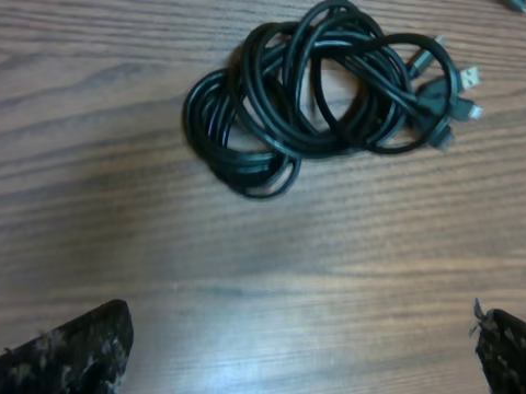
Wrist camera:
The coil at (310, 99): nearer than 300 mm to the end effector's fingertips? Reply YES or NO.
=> YES
